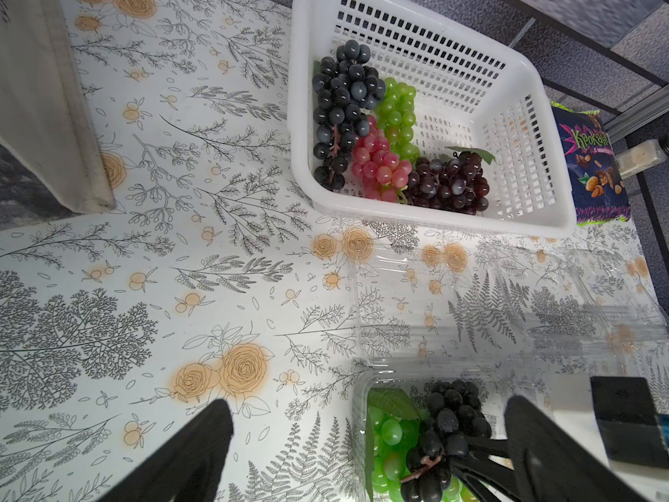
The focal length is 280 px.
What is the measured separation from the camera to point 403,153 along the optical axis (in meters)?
0.359

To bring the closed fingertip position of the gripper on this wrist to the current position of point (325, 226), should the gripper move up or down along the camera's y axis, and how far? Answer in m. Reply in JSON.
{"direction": "up", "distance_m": 0.077}

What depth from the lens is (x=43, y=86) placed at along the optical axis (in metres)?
0.283

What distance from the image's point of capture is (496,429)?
0.082m

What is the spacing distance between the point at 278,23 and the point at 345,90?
18.5cm

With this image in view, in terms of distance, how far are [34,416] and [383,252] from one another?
0.326 meters

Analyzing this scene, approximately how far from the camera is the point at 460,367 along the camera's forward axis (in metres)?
0.338

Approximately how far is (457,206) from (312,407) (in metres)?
0.274

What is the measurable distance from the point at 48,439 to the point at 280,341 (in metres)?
0.174

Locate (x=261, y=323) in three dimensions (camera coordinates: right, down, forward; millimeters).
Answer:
(-71, 68, 293)

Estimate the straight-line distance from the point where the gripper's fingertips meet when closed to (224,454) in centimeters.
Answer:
4.7

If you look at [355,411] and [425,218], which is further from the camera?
[355,411]

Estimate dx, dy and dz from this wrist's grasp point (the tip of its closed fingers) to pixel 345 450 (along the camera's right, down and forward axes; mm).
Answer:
(2, 135, 186)

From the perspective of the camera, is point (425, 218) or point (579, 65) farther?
point (579, 65)

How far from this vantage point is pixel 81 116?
0.969ft

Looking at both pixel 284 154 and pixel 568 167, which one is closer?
pixel 284 154

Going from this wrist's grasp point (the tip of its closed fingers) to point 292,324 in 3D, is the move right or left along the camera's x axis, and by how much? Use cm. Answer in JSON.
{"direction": "left", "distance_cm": 5.2}

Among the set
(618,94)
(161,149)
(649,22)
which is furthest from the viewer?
(618,94)

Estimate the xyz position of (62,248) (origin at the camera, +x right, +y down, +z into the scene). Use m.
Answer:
(-0.230, -0.002, 0.268)

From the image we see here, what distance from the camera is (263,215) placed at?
0.323 meters

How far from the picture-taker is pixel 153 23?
1.138 ft

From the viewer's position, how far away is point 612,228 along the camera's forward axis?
50.7cm

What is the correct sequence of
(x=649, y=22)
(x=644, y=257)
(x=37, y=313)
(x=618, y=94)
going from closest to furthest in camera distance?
(x=37, y=313), (x=649, y=22), (x=644, y=257), (x=618, y=94)

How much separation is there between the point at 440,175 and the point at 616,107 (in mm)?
603

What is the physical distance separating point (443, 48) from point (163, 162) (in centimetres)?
36.6

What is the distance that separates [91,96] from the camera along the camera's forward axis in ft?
1.010

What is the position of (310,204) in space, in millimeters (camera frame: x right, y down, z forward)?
(-27, -51, 341)
